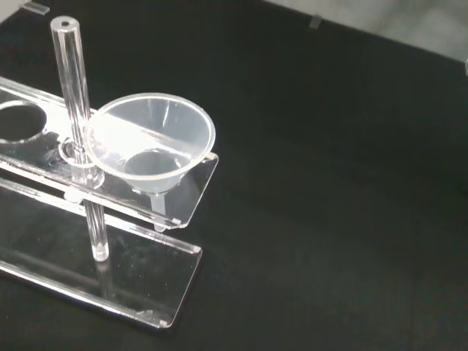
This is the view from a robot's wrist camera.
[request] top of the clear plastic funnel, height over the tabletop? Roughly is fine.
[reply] Its top is 9 inches up.
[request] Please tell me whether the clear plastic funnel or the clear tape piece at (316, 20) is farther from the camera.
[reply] The clear tape piece sits farther back.
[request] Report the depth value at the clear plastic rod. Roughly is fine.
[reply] I'd estimate 11 inches.
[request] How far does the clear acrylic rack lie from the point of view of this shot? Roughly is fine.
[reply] The camera is 18 inches from the clear acrylic rack.
